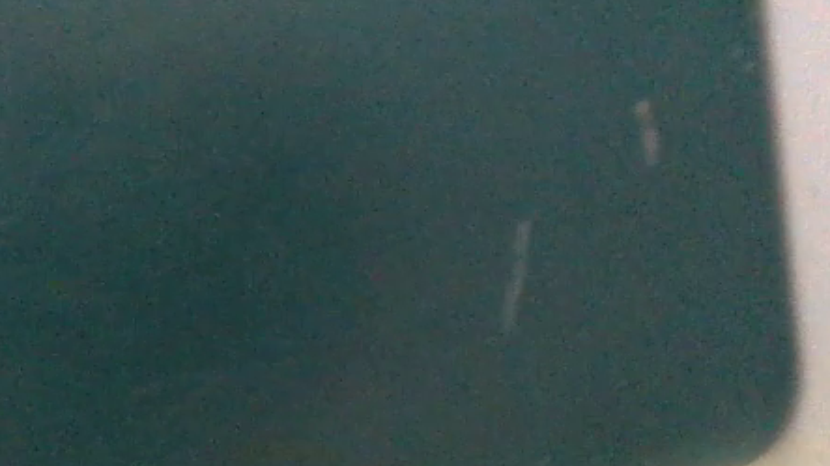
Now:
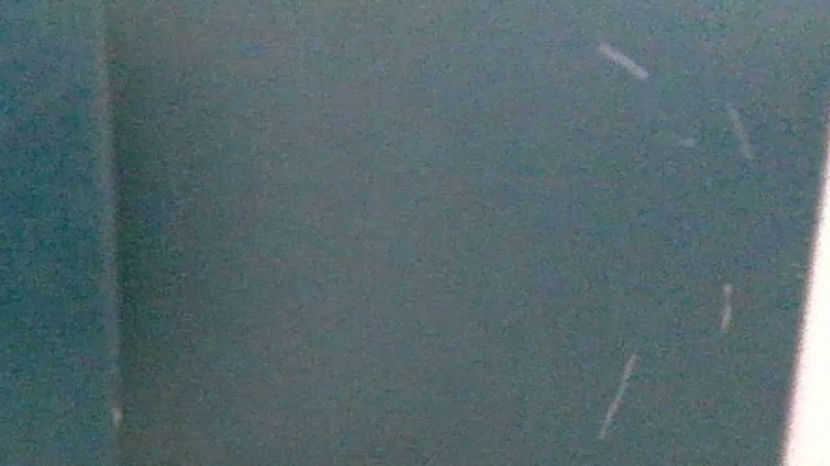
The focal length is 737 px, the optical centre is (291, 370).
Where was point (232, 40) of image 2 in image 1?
out of view
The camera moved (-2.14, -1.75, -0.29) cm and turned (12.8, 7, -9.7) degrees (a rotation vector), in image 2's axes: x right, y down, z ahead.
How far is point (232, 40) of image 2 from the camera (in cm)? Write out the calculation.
Match in image 1: out of view, so can't triangulate
Estimated depth ≈ 4.4 cm
